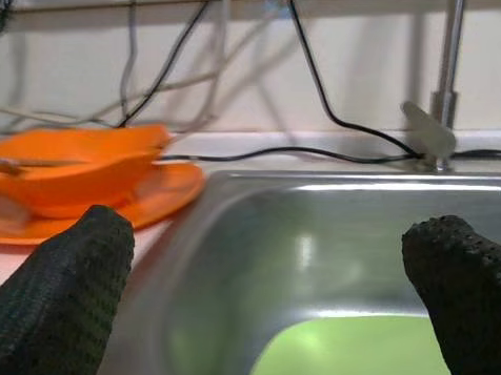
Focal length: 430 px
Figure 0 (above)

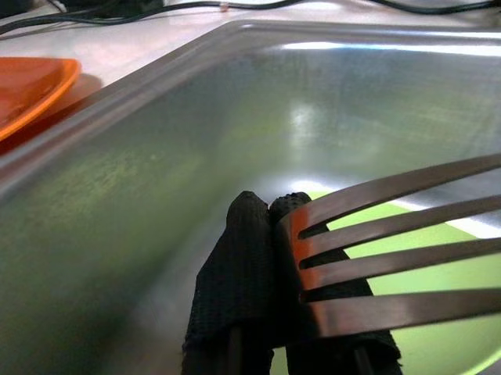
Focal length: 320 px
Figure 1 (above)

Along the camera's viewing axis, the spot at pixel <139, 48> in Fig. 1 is 315 millimeters out.
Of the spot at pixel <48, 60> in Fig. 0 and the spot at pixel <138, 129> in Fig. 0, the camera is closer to the spot at pixel <138, 129> in Fig. 0.
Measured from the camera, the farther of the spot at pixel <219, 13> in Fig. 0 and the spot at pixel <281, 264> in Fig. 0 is the spot at pixel <219, 13> in Fig. 0.
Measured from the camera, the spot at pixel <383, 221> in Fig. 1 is 65 millimeters away.
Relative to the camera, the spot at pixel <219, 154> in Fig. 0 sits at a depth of 555 millimeters.
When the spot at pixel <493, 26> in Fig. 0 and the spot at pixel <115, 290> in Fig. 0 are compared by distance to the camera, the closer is the spot at pixel <115, 290> in Fig. 0.
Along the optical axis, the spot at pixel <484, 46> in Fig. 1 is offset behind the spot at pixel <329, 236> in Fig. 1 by 164 millimeters.
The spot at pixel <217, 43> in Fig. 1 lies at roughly 297 millimeters from the camera.
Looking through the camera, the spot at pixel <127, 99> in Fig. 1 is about 220 millimeters away.
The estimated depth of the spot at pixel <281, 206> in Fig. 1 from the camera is 85 millimeters.
